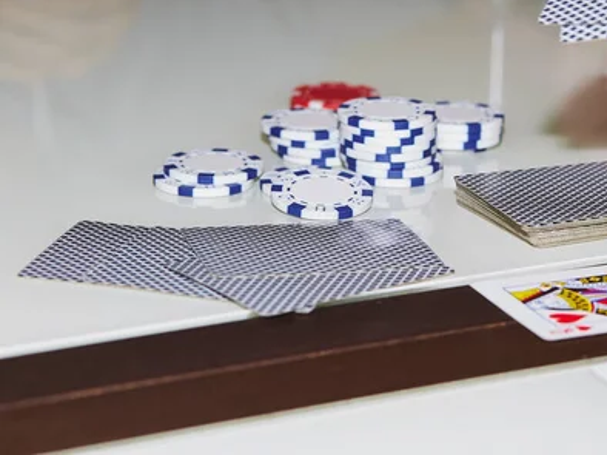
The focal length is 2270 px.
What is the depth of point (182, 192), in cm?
86.8
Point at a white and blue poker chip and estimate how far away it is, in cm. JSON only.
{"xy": [322, 195], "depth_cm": 85.3}
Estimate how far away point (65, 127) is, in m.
0.96
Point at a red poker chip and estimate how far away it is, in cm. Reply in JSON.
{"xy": [328, 94], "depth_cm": 96.3}
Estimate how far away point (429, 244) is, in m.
0.83
